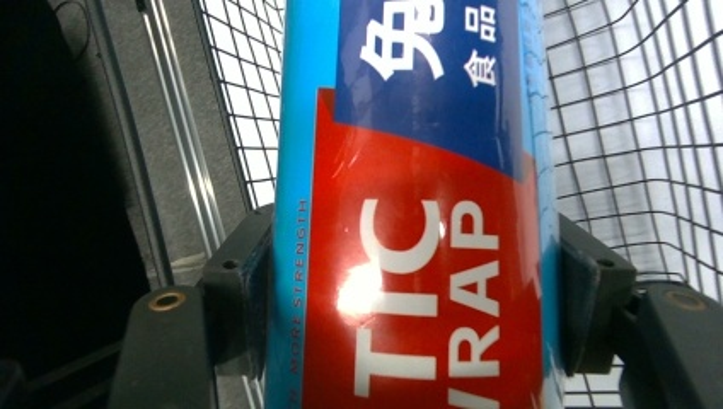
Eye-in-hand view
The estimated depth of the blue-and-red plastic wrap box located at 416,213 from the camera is 6.1 centimetres.
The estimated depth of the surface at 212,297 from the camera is 7.3 centimetres.
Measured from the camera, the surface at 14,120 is 100.3 centimetres away.
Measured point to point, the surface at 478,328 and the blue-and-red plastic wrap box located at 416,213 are 2.1 centimetres apart.
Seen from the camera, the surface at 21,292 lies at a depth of 87.5 centimetres.
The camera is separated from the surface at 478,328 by 6.0 centimetres.
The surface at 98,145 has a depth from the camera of 119.2 centimetres.
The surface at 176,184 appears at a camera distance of 117.2 centimetres.
